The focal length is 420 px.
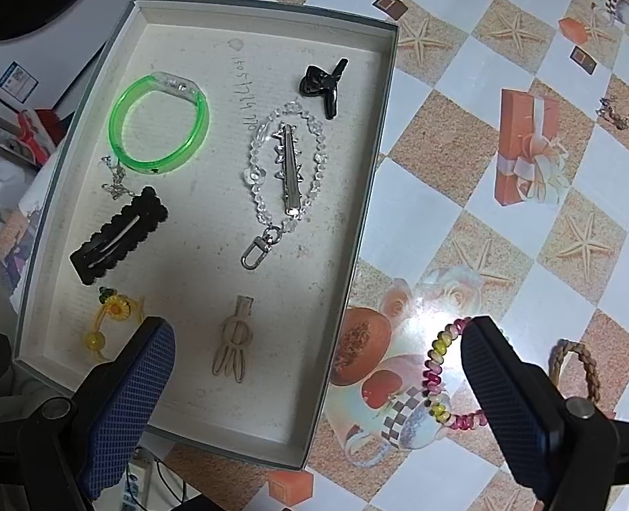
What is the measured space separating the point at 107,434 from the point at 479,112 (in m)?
0.29

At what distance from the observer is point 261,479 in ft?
0.81

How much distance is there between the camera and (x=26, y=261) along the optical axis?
278mm

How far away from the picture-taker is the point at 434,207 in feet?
0.88

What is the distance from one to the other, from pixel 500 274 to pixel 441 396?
0.09 meters

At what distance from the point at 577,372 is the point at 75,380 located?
0.35m

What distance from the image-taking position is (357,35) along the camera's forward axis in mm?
266

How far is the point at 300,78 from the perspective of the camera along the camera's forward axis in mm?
276

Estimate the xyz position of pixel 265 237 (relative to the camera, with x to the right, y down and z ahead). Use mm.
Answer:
(-31, -11, 262)

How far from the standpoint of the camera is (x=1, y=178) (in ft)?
2.22

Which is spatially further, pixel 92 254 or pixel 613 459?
pixel 92 254

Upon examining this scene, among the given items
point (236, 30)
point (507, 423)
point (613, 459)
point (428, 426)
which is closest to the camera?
point (613, 459)

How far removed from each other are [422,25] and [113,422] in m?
0.33

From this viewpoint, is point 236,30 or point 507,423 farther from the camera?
point 236,30

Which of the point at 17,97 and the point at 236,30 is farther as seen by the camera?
the point at 17,97

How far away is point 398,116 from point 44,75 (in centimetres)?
92.4

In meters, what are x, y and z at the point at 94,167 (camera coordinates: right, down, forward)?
(-0.165, -0.062, 0.276)

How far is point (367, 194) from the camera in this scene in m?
0.24

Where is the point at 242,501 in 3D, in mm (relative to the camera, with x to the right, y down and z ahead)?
(-48, 169, 246)

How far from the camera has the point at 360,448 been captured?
0.817ft

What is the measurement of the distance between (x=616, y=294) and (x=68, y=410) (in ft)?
1.08

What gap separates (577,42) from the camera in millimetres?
278

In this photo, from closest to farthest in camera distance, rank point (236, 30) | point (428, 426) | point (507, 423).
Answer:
point (507, 423) → point (428, 426) → point (236, 30)
